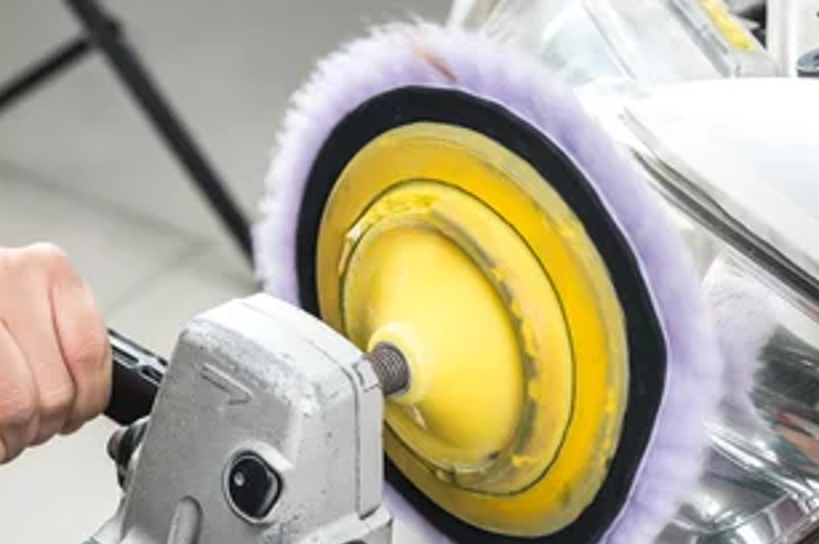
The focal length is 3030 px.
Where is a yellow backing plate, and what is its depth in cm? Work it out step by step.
Position in the image: (478, 326)
Edges: (398, 129), (564, 524)
Size in the image = sqrt((564 - 398)**2 + (524 - 129)**2) = 428 px
True size ~ 15.7 cm
Depth = focal length * true size / size in the image = 3030 * 15.7 / 428 = 111.1 cm
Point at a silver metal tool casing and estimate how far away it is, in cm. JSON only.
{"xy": [196, 468], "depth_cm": 108.9}
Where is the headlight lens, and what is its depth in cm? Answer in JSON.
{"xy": [774, 449], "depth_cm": 112.5}
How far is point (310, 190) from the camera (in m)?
1.186
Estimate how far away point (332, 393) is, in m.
1.055
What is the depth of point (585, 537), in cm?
113.5
